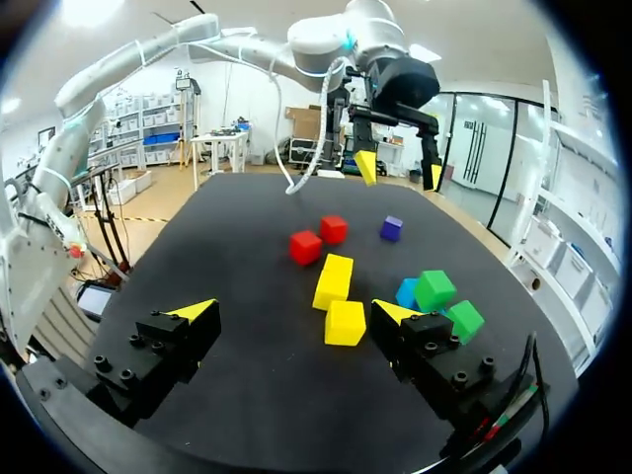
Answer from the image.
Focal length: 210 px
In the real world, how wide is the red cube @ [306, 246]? around 37 mm
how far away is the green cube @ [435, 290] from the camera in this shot around 152 mm
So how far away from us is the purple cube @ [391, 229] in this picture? around 336 mm
